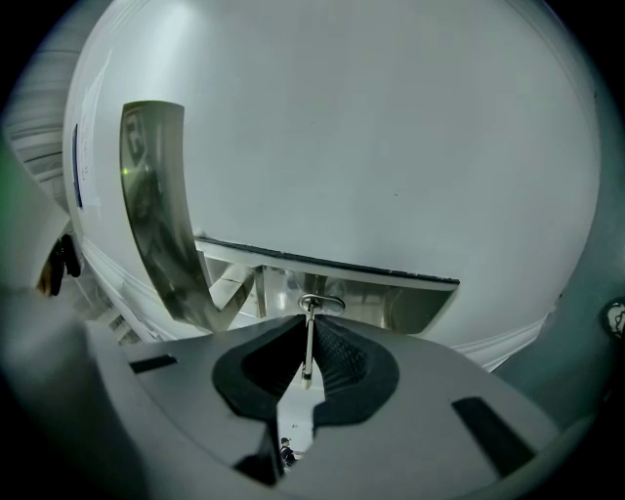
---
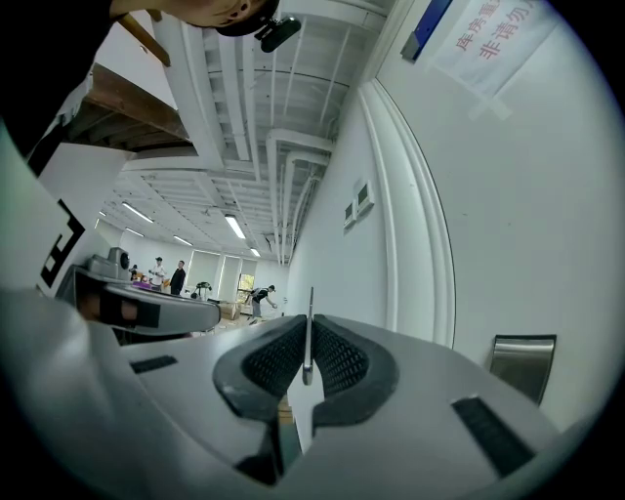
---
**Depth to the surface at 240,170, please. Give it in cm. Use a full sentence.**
The depth of the surface at 240,170 is 146.3 cm.

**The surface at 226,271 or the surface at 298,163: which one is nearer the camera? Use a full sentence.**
In this photo, of the surface at 226,271 and the surface at 298,163, the one closer to the camera is the surface at 298,163.

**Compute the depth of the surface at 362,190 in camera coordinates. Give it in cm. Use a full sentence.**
The z-distance from the camera to the surface at 362,190 is 44.9 cm.

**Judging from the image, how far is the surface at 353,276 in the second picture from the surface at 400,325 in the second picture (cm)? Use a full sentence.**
The distance from the surface at 353,276 in the second picture to the surface at 400,325 in the second picture is 25.1 cm.

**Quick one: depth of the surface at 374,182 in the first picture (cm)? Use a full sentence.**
The camera is separated from the surface at 374,182 in the first picture by 8.0 cm.

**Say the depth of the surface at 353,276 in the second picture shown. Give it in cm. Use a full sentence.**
Measured from the camera, the surface at 353,276 in the second picture shown is 45.1 cm away.

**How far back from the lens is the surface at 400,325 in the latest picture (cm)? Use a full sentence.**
The camera's distance to the surface at 400,325 in the latest picture comes out to 20.2 cm.

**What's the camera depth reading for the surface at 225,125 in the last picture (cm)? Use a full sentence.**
In camera coordinates, the surface at 225,125 in the last picture has a depth of 109.0 cm.

